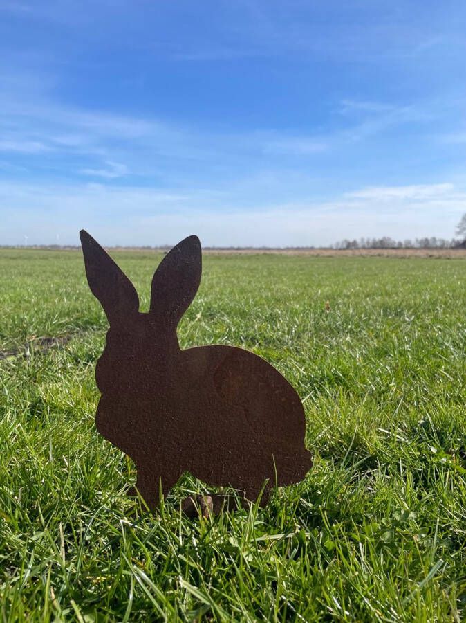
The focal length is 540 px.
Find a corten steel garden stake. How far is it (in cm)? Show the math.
Position in the image: (188, 390)
Edges: (80, 232), (267, 500)
Apparent size = √((267 - 80)² + (500 - 232)²) = 327 px
Real size ≈ 36.0 cm
Distance = focal length · real size / apparent size = 540 · 36.0 / 327 = 59.4 cm
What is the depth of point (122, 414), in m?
0.603
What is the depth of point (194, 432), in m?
0.599
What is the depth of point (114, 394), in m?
0.601
